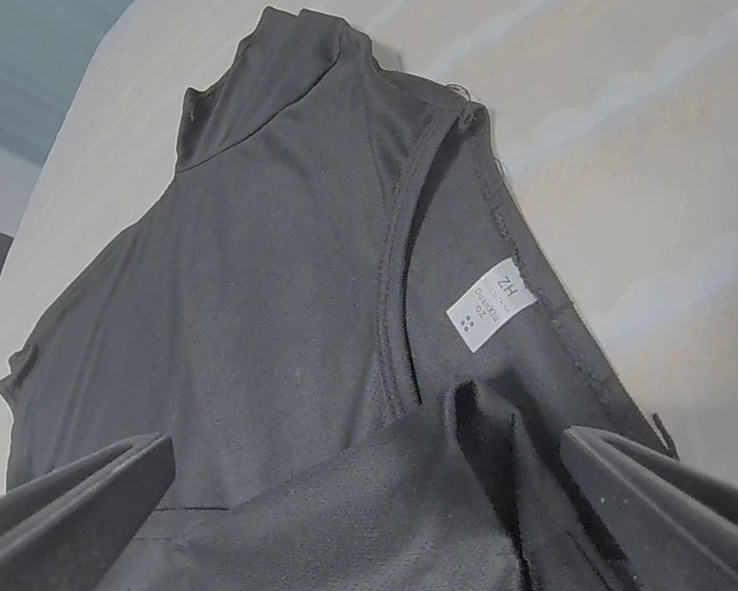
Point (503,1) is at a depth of 7.4 inches.
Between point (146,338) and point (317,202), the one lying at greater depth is point (146,338).
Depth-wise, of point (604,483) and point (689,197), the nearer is point (604,483).
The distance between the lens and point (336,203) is 8.1 inches.
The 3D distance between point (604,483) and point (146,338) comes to 11.0 inches.
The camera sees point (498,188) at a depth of 6.4 inches.
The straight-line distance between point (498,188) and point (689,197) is 2.8 inches.
